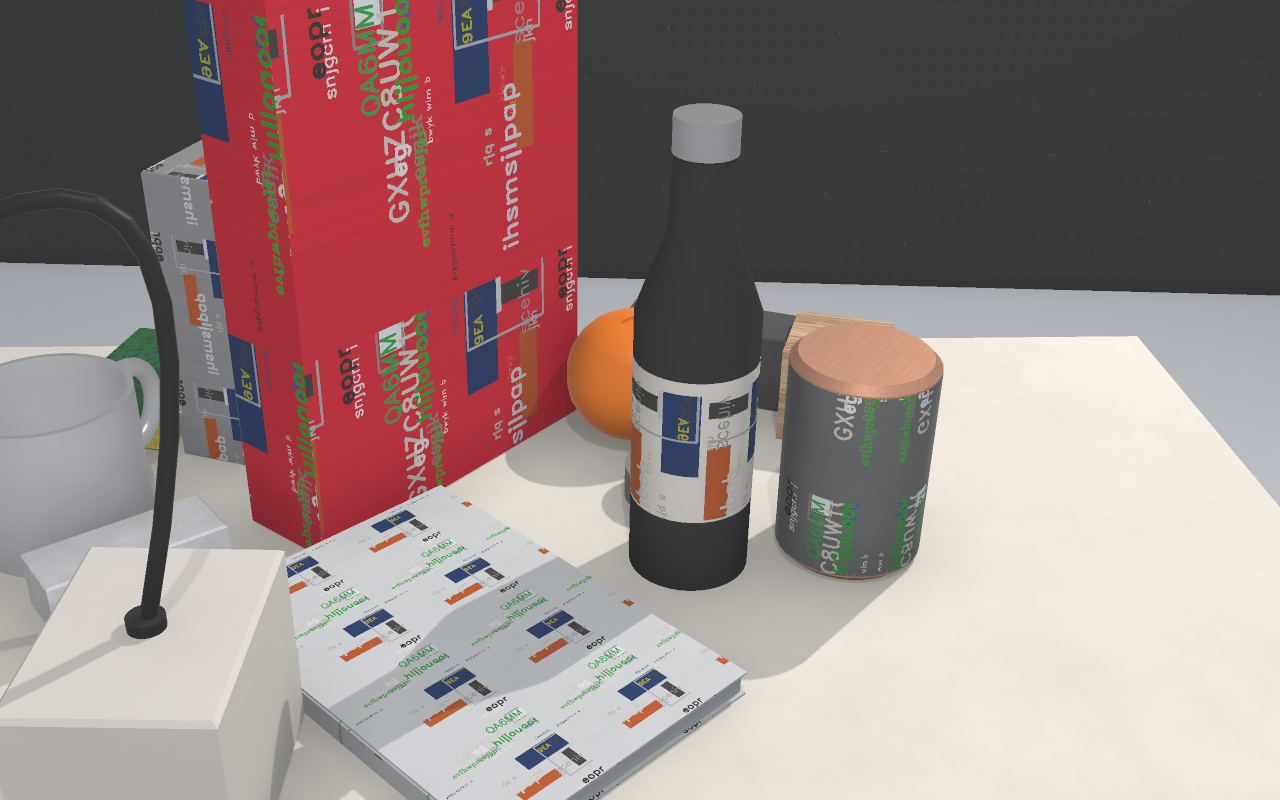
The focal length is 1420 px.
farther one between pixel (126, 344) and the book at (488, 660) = Pixel (126, 344)
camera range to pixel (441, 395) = 74.4 centimetres
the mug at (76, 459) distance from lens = 67.0 centimetres
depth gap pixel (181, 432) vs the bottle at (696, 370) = 15.5 centimetres
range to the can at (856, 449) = 66.4 centimetres
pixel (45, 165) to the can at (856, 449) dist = 294.6 centimetres
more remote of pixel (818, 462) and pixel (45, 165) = Pixel (45, 165)
